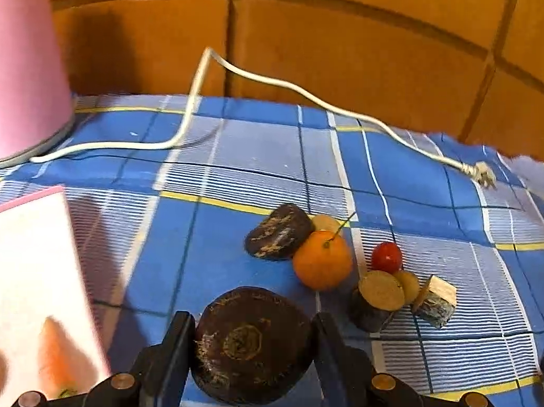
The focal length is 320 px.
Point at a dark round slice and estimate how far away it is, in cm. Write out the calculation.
Position in the image: (255, 348)
Edge pixels: (194, 338), (313, 355)
Span in pixels = sqrt((313 - 194)^2 + (355 - 338)^2) = 120 px
True span: about 4.1 cm
Distance from the camera = focal length * true span / span in pixels = 320 * 4.1 / 120 = 10.9 cm
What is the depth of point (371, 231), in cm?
26.8
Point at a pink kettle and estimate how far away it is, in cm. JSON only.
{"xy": [1, 69], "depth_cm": 21.0}
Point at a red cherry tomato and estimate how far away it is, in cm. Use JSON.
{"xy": [386, 258], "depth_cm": 22.6}
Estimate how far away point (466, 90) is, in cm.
37.9
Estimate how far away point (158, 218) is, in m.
0.246
